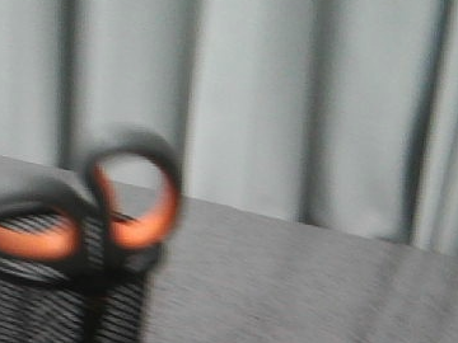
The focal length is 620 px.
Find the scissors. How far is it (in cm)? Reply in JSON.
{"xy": [121, 243], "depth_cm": 24.1}
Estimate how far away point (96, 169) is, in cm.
20.2
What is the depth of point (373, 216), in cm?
66.0
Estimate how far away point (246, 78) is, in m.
0.61
